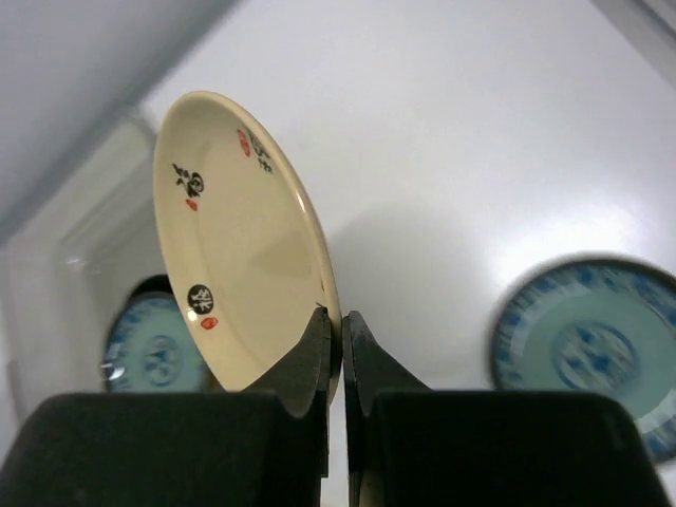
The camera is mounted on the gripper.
What's the front-to-back distance from the spot at x=169, y=188 to the spot at x=573, y=229, relative to the camera? Approx. 107 millimeters
Tell me the distance between the camera and the spot at x=602, y=56. Approx. 331 millimeters
which one is more distant the spot at x=385, y=55 or the spot at x=195, y=161 The spot at x=385, y=55
Measure how far the spot at x=345, y=171 and the spot at x=573, y=229 are from each other. Approx. 212 millimeters
Is the spot at x=264, y=70 less than 1000 millimeters from the camera? Yes
